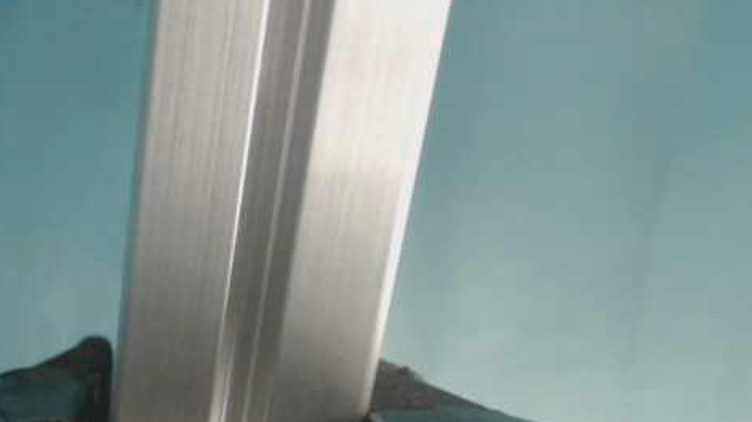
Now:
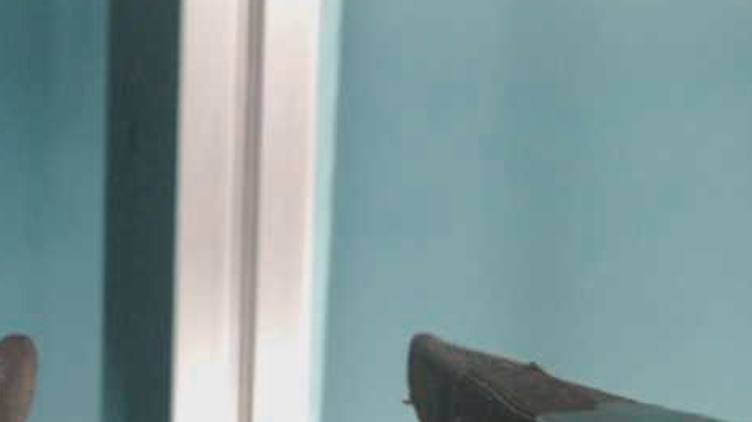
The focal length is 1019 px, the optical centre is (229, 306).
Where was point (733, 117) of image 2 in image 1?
[648, 48]
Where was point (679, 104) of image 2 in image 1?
[608, 32]
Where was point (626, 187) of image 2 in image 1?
[557, 93]
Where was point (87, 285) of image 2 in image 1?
[126, 142]
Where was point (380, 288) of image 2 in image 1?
hidden
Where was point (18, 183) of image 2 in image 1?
[75, 58]
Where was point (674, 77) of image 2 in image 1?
[608, 9]
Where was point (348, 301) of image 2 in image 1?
hidden
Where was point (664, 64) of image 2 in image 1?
out of view
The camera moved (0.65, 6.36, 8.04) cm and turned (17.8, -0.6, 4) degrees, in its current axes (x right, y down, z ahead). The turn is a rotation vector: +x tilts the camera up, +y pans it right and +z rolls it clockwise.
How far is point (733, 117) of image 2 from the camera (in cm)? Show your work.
Match in image 1: (648, 48)
Lens distortion: small
Without the rotation = (648, 48) rotated by (-17.8, 0.6, -4) degrees = (639, 341)
Disparity in y = 341 - 117 = 224 px
Pixels from centre = 341 - 306 = 35 px
Depth = (focal length × move down - pixels from centre × move ahead) / disparity = (1019 × 6.36 - 35 × 8.04) / 224 = (6480.84 - 281.4) / 224 = 6199.44 / 224 = 27.7 cm
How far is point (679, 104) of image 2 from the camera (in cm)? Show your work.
Match in image 1: (608, 32)
Lens distortion: small
Without the rotation = (608, 32) rotated by (-17.8, 0.6, -4) degrees = (597, 329)
Disparity in y = 329 - 104 = 225 px
Pixels from centre = 329 - 306 = 23 px
Depth = (focal length × move down - pixels from centre × move ahead) / disparity = (1019 × 6.36 - 23 × 8.04) / 225 = (6480.84 - 184.92) / 225 = 6295.92 / 225 = 28.0 cm
